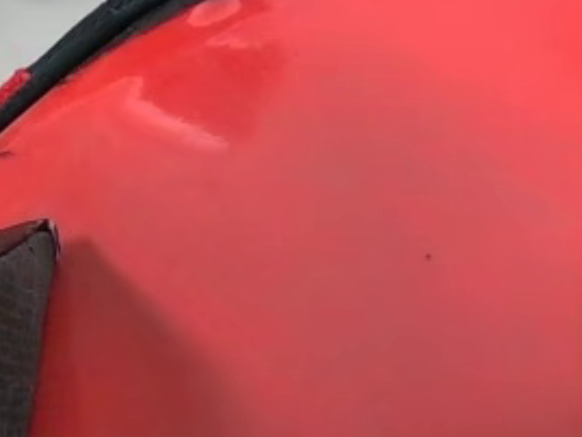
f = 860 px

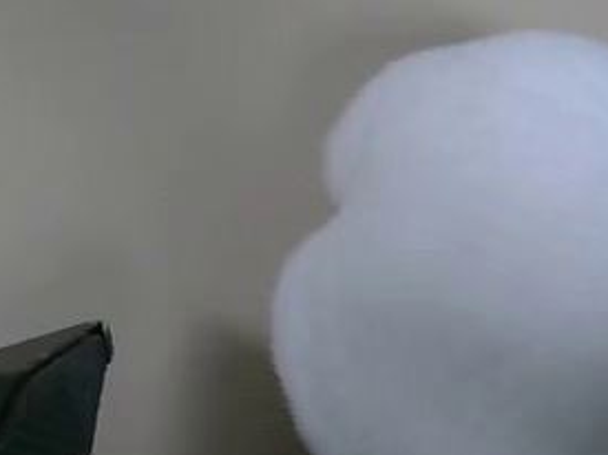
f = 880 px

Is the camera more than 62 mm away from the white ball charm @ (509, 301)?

Yes

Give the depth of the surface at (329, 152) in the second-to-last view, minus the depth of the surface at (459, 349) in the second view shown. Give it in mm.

25 mm

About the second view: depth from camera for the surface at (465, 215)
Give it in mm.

99 mm

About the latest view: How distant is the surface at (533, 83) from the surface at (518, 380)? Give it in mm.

35 mm

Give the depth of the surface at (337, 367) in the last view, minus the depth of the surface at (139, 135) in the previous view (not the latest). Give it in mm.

-23 mm

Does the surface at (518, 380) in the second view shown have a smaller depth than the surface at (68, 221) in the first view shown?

Yes

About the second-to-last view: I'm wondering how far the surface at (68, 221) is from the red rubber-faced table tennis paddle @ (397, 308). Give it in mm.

43 mm

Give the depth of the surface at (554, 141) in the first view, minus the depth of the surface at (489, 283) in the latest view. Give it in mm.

21 mm

